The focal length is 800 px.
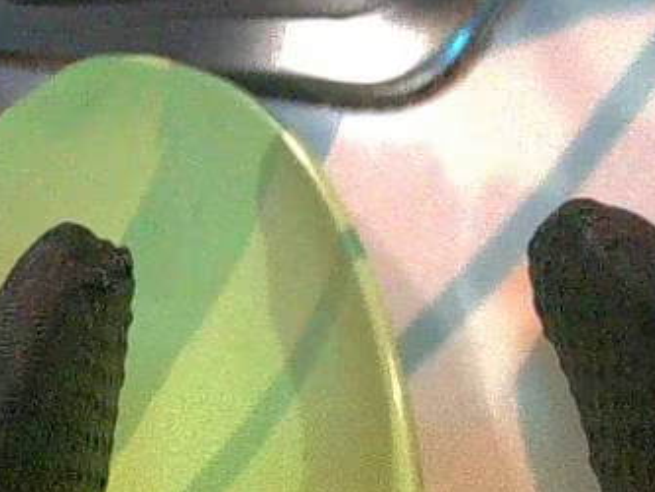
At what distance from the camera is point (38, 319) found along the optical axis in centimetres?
7.6

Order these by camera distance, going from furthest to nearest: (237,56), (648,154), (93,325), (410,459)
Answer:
(237,56), (648,154), (410,459), (93,325)

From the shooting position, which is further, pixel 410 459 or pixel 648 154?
pixel 648 154

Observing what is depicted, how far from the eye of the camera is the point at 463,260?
13.6cm

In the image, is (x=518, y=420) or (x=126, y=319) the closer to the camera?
(x=126, y=319)

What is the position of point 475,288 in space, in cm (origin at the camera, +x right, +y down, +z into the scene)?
(2.4, 0.7, 13.3)

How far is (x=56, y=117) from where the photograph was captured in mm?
216

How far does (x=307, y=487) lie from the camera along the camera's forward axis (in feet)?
0.408

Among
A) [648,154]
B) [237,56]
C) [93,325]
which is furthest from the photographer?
[237,56]

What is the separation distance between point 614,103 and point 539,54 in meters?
0.019

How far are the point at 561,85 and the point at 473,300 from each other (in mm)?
43

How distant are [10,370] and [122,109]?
138 mm

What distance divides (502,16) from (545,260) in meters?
0.074

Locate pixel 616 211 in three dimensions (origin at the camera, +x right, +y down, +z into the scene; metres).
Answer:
(0.033, -0.004, 0.095)

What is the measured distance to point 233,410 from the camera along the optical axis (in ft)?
0.464

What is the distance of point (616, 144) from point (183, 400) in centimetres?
8.9

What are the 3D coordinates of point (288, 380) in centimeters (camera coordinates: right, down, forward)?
(-0.7, 2.3, 13.6)

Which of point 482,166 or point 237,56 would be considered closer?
point 482,166

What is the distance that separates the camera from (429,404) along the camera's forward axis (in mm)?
126

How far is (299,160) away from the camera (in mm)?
146

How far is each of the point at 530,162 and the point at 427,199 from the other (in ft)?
0.062

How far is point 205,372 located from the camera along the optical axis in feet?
0.491

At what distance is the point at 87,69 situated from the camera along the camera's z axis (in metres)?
0.206
